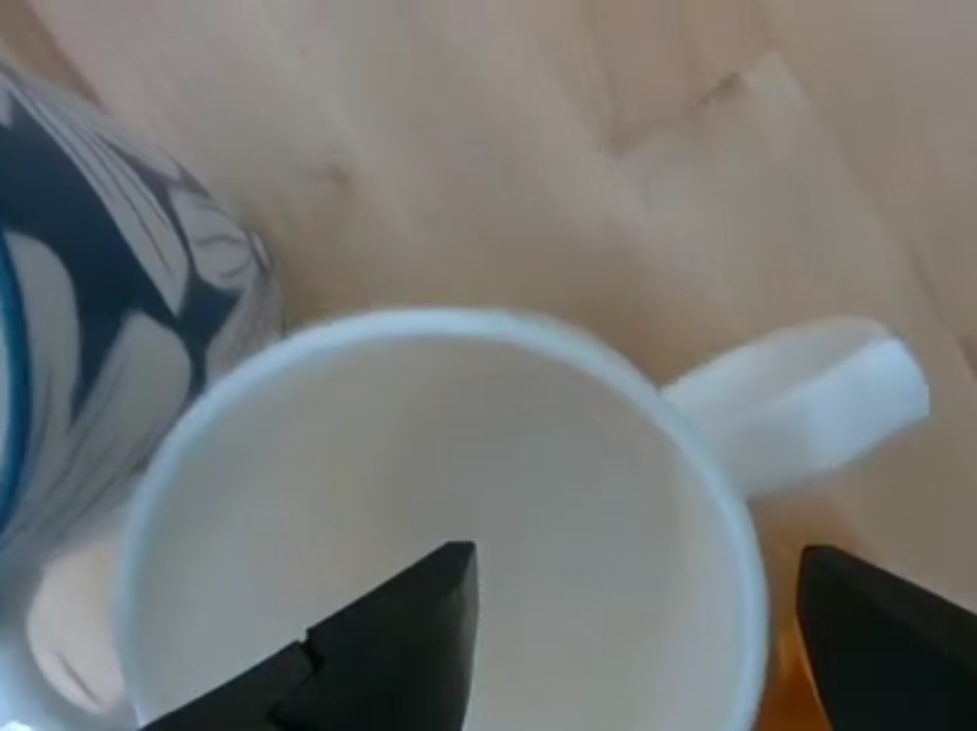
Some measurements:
Query: Suppose two grippers wait at opposite side edges of the image. Which one, left or right, has the shorter reach to the handle at (795, 400)?
Result: right
Query: If the image were rotated 180 degrees, which side of the white cup at (422, 429) would the handle at (795, 400) be on, right or left?
Result: left
Query: Of the white cup at (422, 429) and the light blue mug at (37, 289), how many sit further left in the photo than the light blue mug at (37, 289): none or one?
Result: none
Query: With equal real widths, which would appear wider in the image: the light blue mug at (37, 289) or the white cup at (422, 429)?
Result: the light blue mug
Query: For the light blue mug at (37, 289) to come early in a sideways sweep across the picture, which side should the sweep start on, left or right?
Result: left
Query: If objects in the photo were listed from top to bottom, which of the light blue mug at (37, 289) or the white cup at (422, 429) would come later?
Result: the white cup
